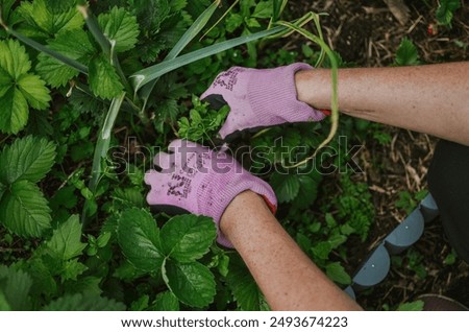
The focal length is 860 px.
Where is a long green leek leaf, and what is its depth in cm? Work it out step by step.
Pixel: (193, 57)
Endpoints: (132, 80), (280, 26)
Apparent size = √((280 − 132)² + (80 − 26)²) = 158 px
Actual size ≈ 20.4 cm
Distance = focal length × actual size ÷ apparent size = 860 × 20.4 ÷ 158 = 111.0 cm
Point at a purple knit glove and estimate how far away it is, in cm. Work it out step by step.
Pixel: (200, 182)
Endpoints: (146, 173), (274, 194)
Apparent size = √((274 − 146)² + (194 − 173)²) = 130 px
Actual size ≈ 18.3 cm
Distance = focal length × actual size ÷ apparent size = 860 × 18.3 ÷ 130 = 121.1 cm
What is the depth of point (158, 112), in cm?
124.4
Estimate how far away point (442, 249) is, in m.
1.37
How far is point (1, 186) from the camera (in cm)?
113.0
